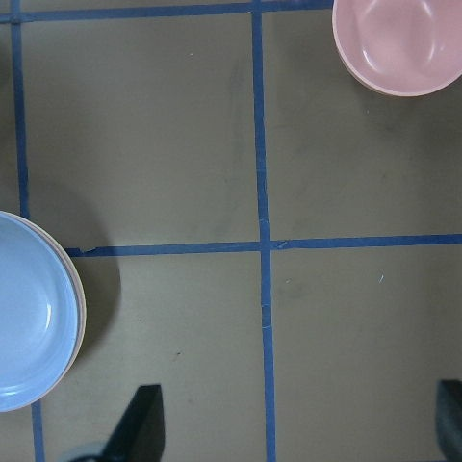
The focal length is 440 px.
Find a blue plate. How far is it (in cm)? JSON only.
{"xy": [2, 308], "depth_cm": 45.7}
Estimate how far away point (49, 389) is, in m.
0.438
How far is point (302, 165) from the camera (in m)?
0.457
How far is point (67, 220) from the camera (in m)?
0.460
